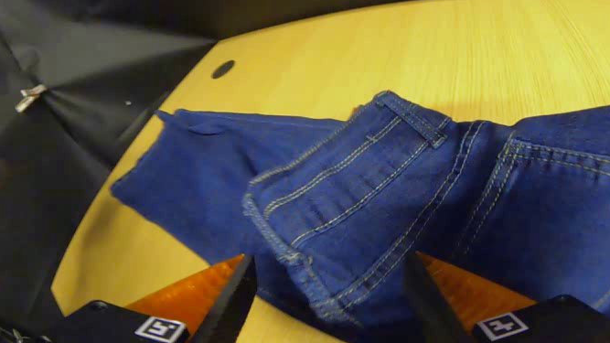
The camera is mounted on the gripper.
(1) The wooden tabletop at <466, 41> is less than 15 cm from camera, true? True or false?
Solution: False
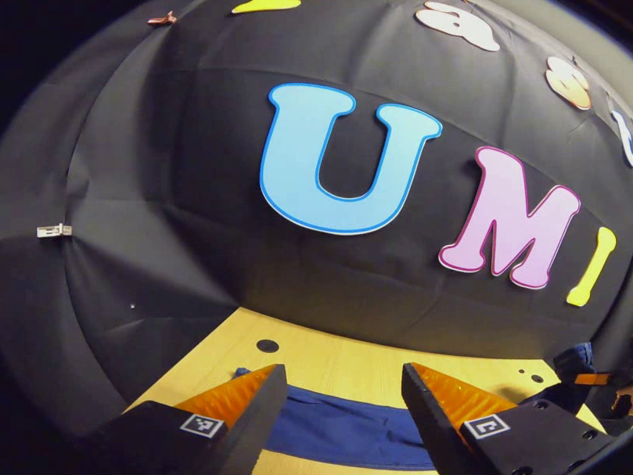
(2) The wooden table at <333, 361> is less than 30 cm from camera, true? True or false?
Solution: False
